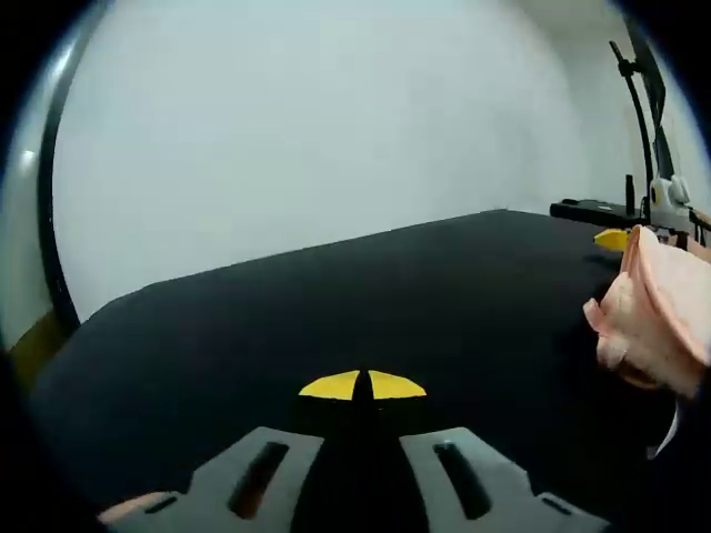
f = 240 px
Euclidean the white wall at (311, 123)–the surface at (318, 369) - 46.7 centimeters
depth reading for the white wall at (311, 123) - 41.9 centimeters
more remote of the surface at (361, 82) and the surface at (318, 369) - The surface at (361, 82)
camera depth of the surface at (322, 363) - 13.8 centimeters
